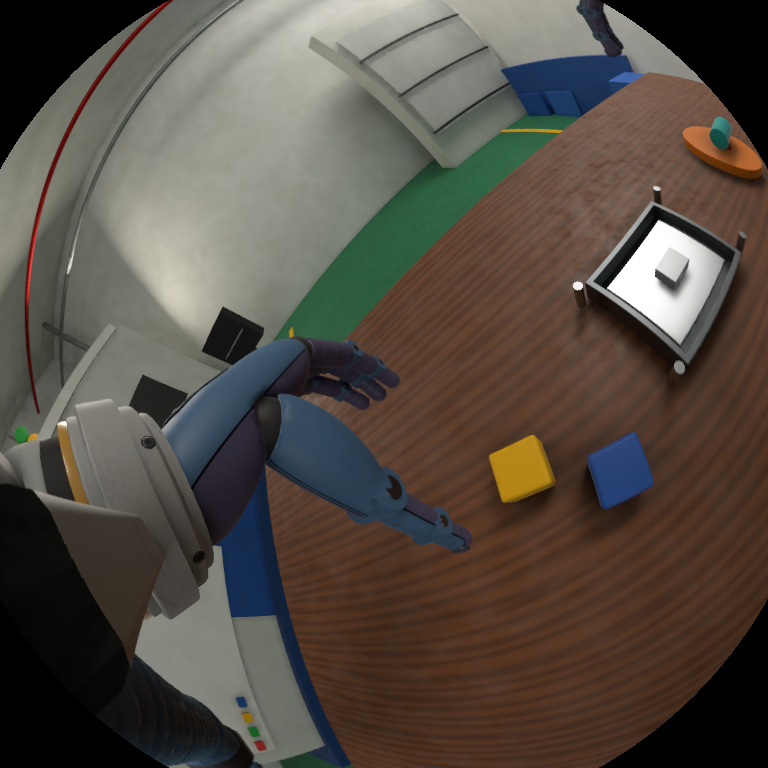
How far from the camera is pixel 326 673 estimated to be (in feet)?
0.85

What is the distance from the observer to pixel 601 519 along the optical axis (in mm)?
162

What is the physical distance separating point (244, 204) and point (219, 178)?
1.664ft

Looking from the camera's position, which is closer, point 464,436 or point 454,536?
point 454,536

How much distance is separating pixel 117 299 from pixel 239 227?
2207 mm

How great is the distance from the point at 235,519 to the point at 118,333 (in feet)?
11.16

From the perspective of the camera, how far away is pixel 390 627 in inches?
9.79

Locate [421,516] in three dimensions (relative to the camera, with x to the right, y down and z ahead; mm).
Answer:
(17, 61, 110)

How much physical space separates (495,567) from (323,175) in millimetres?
3684

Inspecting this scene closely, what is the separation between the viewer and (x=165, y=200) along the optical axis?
1.89 metres

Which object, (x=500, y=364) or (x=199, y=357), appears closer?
(x=500, y=364)

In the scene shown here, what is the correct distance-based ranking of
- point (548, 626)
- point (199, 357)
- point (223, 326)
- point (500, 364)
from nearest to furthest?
point (548, 626), point (500, 364), point (223, 326), point (199, 357)

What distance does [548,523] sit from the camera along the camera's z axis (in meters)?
0.20

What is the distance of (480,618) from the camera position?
7.55 inches

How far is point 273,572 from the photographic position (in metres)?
1.59

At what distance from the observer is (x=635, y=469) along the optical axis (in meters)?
0.13

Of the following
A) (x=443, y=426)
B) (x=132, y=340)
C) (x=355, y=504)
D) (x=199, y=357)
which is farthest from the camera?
(x=199, y=357)

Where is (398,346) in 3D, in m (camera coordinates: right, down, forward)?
(0.024, -0.063, 0.441)

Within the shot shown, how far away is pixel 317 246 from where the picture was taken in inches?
123.59

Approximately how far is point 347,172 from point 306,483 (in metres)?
3.67

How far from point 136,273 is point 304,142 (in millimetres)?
2797

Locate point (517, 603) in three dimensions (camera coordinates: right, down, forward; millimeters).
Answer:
(134, 220, 177)

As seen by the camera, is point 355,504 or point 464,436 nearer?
point 355,504
